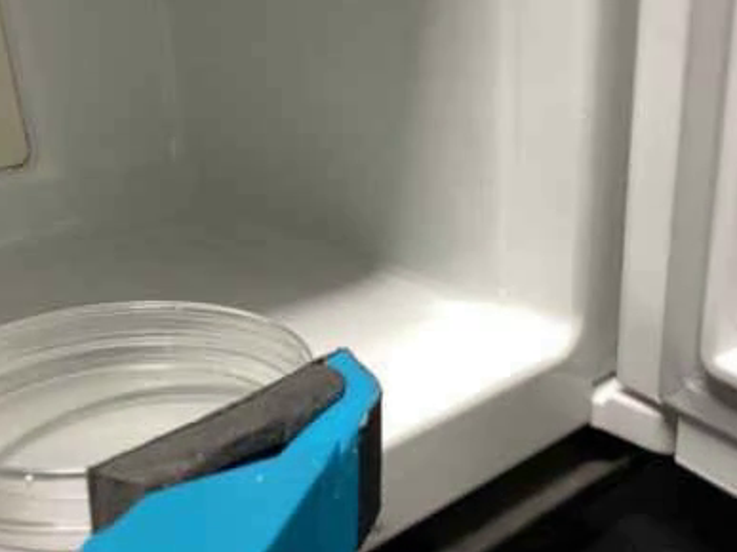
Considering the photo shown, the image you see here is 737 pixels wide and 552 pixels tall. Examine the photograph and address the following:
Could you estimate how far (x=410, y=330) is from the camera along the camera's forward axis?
29.7cm

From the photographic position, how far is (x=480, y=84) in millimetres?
274

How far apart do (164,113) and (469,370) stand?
0.271 m

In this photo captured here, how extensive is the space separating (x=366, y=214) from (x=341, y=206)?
0.058 ft

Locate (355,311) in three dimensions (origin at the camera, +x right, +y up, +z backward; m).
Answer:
(-0.005, -0.013, -0.319)

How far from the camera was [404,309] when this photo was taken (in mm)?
315

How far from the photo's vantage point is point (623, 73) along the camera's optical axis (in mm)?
242

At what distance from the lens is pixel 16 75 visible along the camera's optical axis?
1.370 ft

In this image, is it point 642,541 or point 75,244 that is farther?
point 75,244

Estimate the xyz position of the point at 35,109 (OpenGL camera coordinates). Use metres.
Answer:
(-0.165, 0.083, -0.426)

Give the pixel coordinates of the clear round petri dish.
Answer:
[92, 398]

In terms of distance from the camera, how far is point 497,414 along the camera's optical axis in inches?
10.19

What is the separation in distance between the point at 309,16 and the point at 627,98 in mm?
150

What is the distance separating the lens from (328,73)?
34.5 centimetres

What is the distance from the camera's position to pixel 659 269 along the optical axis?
25.1 centimetres

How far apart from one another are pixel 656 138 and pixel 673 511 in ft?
0.442

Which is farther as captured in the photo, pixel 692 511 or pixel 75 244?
pixel 75 244
